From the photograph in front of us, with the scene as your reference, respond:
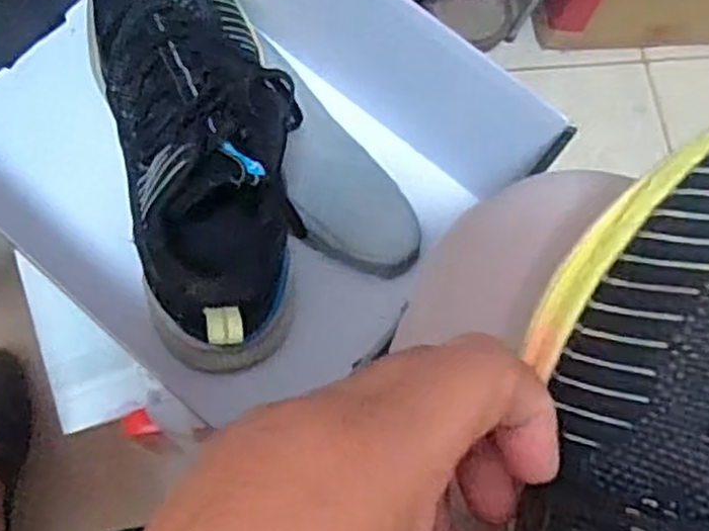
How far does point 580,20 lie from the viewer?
79.2cm

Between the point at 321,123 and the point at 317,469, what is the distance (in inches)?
14.53

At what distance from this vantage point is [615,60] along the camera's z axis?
836 millimetres

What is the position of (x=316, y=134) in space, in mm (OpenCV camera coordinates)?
(-27, -89, 516)

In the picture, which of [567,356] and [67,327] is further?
[67,327]

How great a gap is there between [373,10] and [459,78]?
0.207 ft

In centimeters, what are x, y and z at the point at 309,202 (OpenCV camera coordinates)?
(-3.1, -4.2, 50.3)

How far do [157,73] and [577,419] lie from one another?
0.311 m

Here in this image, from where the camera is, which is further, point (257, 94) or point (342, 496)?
point (257, 94)

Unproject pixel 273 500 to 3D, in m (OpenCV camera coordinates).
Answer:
(-0.019, 0.053, 0.176)

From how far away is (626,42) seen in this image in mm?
820

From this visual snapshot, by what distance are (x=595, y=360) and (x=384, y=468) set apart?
0.076 metres

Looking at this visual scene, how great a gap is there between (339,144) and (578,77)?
427 mm

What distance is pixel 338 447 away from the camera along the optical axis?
0.179m

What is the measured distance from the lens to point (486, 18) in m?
0.819

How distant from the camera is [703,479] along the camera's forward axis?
203 mm

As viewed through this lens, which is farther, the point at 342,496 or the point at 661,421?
the point at 661,421

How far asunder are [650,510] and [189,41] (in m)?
0.348

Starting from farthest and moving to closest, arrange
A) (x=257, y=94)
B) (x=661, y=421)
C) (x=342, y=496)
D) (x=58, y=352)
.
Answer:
(x=58, y=352), (x=257, y=94), (x=661, y=421), (x=342, y=496)

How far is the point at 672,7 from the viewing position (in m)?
0.784

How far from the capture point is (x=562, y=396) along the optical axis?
227 mm

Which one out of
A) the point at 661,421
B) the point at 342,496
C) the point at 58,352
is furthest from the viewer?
the point at 58,352

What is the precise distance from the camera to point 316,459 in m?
0.179
